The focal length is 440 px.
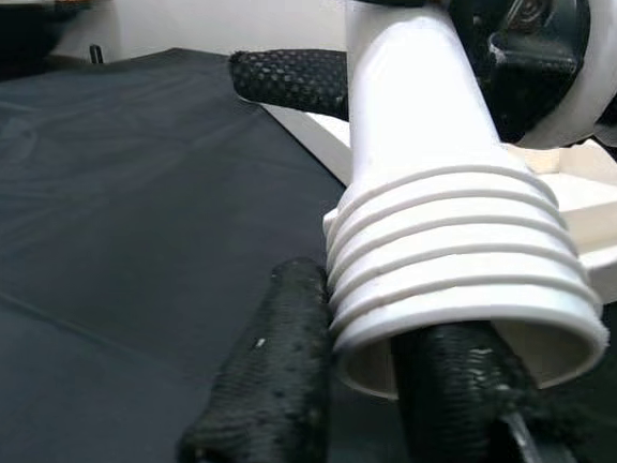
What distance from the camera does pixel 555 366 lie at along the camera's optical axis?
0.078 metres

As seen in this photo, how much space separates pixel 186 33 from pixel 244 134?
0.559 metres

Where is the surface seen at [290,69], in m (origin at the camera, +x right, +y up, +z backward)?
(-0.007, 0.061, -0.164)

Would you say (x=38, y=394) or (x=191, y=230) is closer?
(x=38, y=394)

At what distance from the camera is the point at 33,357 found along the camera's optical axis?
0.206 m

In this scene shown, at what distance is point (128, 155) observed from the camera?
0.407 meters

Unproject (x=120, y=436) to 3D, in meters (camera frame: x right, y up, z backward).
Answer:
(-0.074, -0.081, -0.174)

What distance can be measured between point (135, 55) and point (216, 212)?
0.794m

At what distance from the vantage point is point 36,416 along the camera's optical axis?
18.0 cm

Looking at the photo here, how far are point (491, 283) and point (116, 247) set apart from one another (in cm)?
26.6

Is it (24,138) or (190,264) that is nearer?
(190,264)

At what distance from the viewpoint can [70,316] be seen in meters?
0.228

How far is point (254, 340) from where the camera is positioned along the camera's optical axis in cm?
6.4

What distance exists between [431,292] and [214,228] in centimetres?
25.8

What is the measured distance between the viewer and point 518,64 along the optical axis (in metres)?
0.126

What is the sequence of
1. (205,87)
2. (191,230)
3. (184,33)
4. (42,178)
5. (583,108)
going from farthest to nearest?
(184,33), (205,87), (42,178), (191,230), (583,108)

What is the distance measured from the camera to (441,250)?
6.3 centimetres

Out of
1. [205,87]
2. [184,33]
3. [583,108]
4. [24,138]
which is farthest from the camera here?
[184,33]

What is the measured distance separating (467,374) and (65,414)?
0.183m

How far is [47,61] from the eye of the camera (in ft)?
2.802

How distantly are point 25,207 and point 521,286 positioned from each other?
0.349m

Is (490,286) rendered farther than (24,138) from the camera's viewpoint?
No

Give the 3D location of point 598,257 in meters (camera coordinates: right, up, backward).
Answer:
(0.161, -0.015, -0.236)
